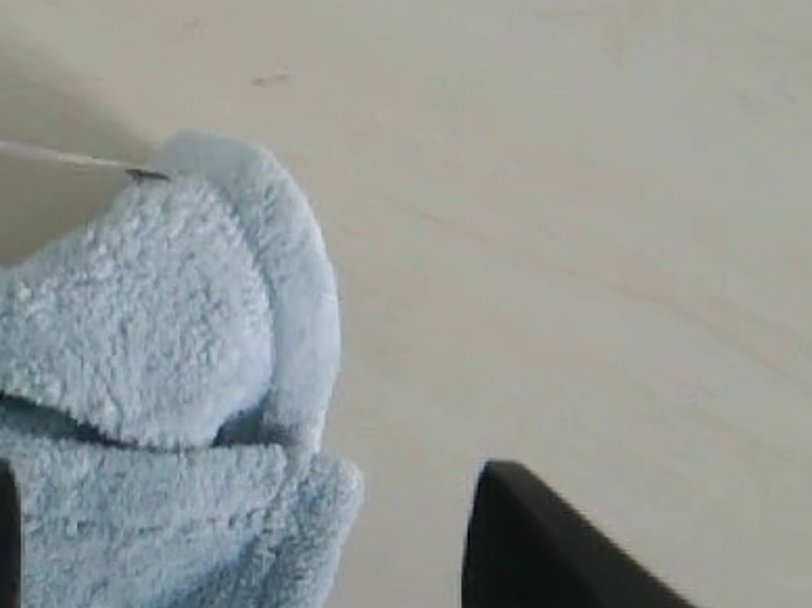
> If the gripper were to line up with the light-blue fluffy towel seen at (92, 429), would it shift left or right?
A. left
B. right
A
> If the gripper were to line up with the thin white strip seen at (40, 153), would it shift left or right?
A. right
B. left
B
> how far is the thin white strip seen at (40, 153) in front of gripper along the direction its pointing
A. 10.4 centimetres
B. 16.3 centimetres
B
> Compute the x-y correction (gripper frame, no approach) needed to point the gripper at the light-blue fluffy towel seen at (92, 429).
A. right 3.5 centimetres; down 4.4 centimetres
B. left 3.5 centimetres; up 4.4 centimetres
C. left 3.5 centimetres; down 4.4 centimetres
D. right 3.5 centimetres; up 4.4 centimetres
C
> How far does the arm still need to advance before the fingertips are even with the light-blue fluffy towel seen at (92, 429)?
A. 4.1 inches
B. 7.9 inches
A
